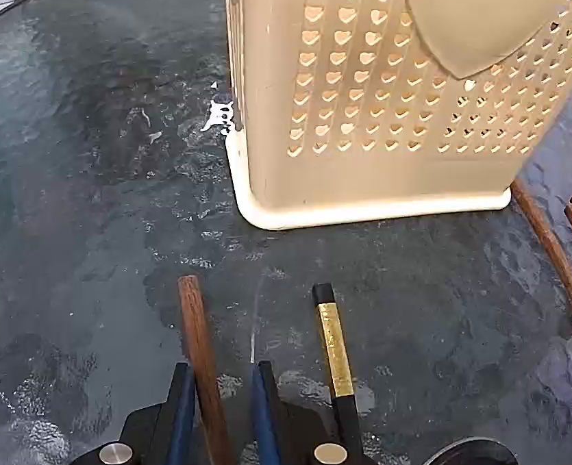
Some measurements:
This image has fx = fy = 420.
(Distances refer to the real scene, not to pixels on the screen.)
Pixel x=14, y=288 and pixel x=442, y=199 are 18 cm apart.
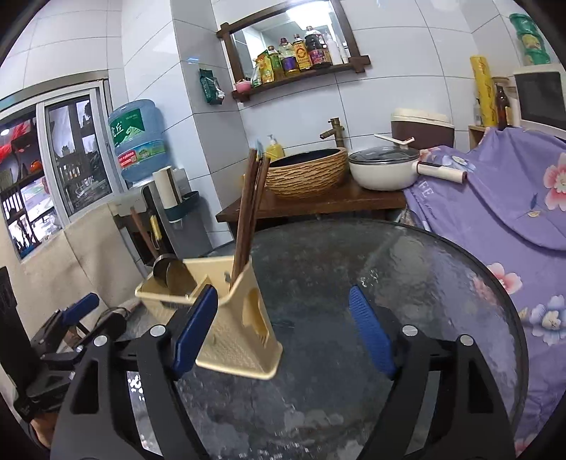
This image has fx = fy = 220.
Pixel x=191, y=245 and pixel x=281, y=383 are 94 cm apart.
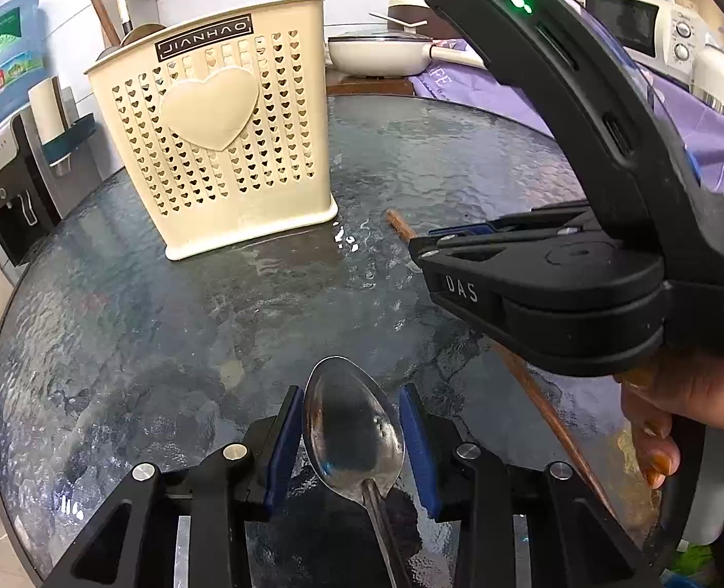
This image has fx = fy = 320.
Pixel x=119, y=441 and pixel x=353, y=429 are 12 cm apart.
